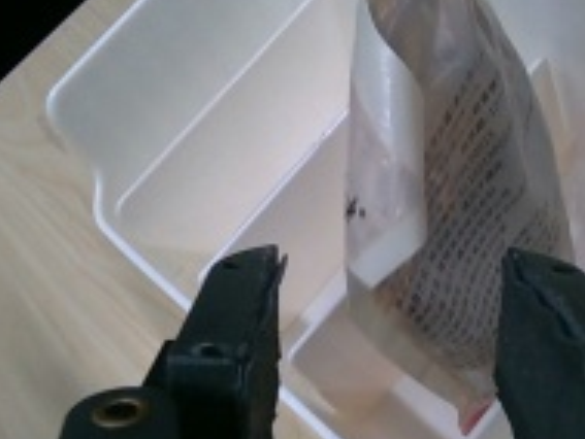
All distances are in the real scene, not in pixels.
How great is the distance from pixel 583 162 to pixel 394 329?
0.470 feet

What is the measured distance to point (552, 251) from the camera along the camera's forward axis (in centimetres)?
17.6

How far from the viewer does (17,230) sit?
0.377 m

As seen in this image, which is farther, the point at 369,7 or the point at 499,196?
the point at 499,196

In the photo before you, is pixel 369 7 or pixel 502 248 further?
pixel 502 248

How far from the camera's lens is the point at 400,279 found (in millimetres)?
131

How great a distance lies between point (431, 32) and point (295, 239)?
12.6cm

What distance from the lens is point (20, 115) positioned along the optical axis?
0.433 metres

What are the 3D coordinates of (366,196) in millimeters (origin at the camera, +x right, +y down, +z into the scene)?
(12, -4, 105)

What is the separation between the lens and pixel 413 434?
228mm

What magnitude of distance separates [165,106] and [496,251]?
167 mm

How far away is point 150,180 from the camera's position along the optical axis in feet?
0.844

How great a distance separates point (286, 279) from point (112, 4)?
0.943ft

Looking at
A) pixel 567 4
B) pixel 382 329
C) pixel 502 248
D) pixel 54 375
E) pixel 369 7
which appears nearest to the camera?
pixel 369 7

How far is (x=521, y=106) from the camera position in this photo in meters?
0.148

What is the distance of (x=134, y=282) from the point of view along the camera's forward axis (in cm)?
32.1

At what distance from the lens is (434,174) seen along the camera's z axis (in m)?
0.131

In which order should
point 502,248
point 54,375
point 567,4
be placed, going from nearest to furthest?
point 502,248 < point 567,4 < point 54,375

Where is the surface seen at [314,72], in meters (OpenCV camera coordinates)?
(0.009, -0.061, 0.284)

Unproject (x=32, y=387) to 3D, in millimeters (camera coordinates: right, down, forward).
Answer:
(-120, 78, 314)

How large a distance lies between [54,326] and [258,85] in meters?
0.157

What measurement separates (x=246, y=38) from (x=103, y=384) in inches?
6.39
